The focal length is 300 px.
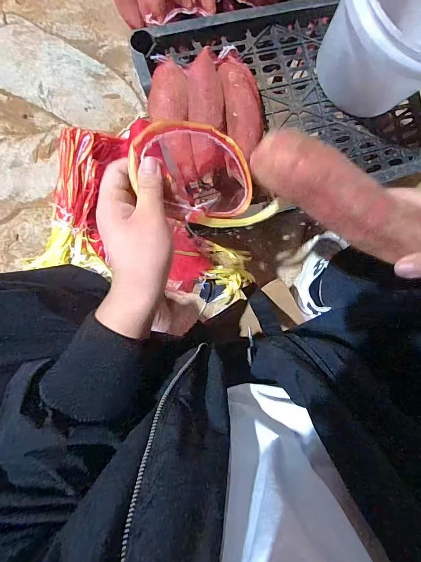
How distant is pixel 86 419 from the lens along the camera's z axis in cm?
32.0

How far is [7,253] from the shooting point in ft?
2.68

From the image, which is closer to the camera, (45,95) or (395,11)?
(395,11)

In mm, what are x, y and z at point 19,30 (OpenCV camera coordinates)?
(-462, -635, 742)

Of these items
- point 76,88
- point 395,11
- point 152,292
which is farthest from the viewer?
point 76,88

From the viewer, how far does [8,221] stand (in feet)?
2.64

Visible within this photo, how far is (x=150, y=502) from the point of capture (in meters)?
0.22

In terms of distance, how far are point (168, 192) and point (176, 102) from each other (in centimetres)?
18.0

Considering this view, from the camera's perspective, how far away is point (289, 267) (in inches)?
31.24

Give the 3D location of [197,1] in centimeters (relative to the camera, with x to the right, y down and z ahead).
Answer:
(-2.3, -58.9, 55.2)

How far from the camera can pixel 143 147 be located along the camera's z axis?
31.0cm

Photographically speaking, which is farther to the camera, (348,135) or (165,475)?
(348,135)

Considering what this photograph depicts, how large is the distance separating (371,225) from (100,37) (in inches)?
34.14

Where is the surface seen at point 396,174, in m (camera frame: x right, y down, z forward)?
(0.332, -0.192, 0.451)

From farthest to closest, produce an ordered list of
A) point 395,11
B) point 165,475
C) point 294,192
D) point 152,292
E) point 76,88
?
point 76,88 → point 395,11 → point 152,292 → point 294,192 → point 165,475

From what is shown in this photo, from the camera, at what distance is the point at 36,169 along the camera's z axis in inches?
30.79

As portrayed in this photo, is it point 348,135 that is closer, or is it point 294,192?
point 294,192

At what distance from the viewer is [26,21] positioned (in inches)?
29.06

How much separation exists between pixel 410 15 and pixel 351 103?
16.4cm

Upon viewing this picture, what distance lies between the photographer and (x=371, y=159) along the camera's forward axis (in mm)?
477

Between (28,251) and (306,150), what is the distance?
75.7 cm

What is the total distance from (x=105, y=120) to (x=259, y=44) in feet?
1.49

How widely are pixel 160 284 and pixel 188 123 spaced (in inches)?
7.64
